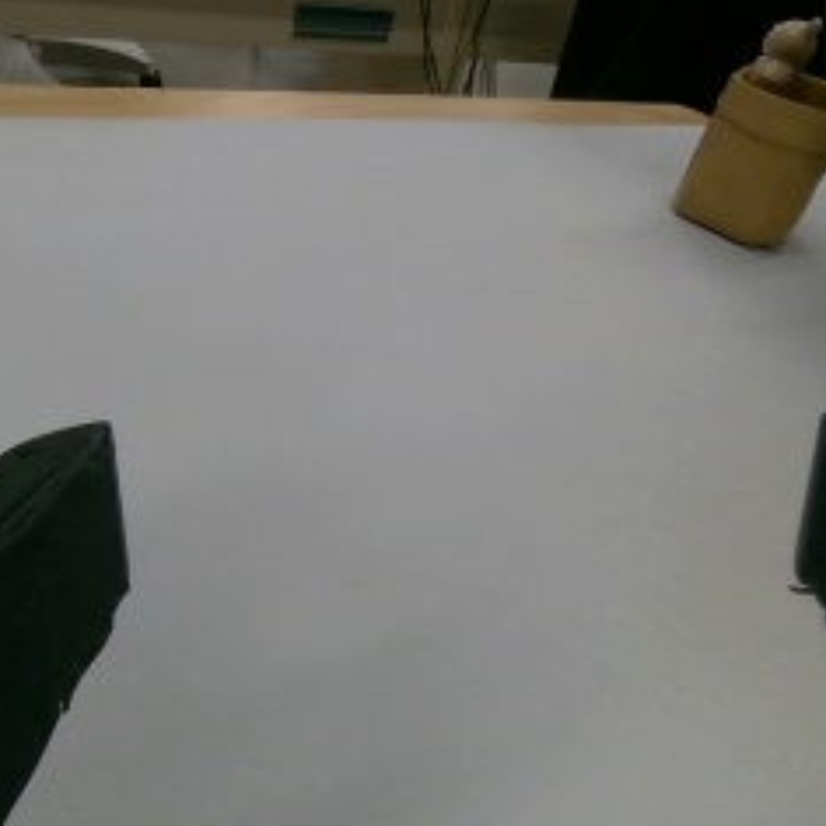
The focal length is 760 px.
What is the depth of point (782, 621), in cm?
21.5
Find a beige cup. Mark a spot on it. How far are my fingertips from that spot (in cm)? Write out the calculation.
Where the fingertips would meet: at (447, 457), depth: about 11.4 cm
Beige cup: at (775, 134), depth: about 37.7 cm
Ahead = object depth - fingertip depth = 37.7 - 11.4 = 26.3 cm
Right of the fingertips: about 18.6 cm
Down from the fingertips: about -14.3 cm
Straight-line distance = sqrt(ahead^2 + right^2 + down^2) = sqrt(26.3^2 + 18.6^2 + (-14.3)^2) = 35.2 cm
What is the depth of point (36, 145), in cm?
34.0
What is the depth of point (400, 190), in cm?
38.2
